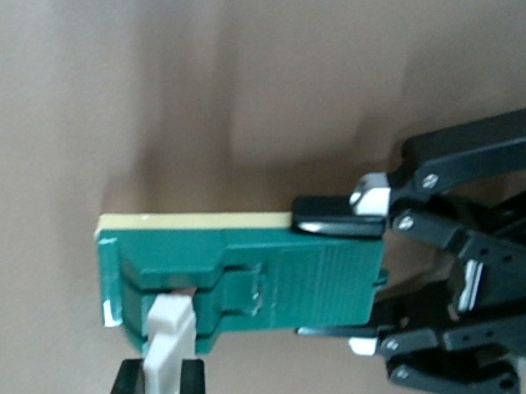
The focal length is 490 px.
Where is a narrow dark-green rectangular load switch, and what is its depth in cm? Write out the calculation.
Position in the image: (260, 274)
Edge pixels: (101, 285), (384, 280)
Apparent size = √((384 − 101)² + (285 − 280)²) = 283 px
Real size ≈ 12.1 cm
Distance from the camera = focal length × real size / apparent size = 490 × 12.1 / 283 = 21.0 cm
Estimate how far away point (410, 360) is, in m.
0.22
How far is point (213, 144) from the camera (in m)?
0.20
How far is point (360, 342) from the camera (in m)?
0.23
